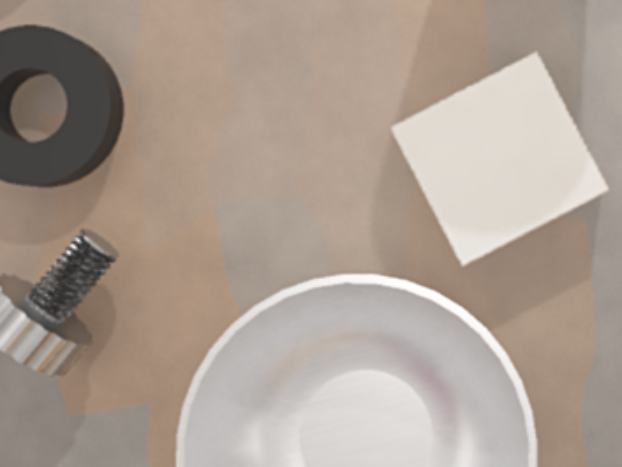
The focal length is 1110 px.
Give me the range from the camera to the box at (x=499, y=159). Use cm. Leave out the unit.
46.0
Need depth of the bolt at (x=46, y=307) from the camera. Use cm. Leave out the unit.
48.3
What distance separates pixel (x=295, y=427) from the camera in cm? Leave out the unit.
49.7
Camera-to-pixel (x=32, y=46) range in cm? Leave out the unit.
49.8
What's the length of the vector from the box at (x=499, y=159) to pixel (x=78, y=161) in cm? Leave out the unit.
18.1
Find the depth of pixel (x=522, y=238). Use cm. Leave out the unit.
48.7
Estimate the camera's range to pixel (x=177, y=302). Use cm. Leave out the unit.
50.9
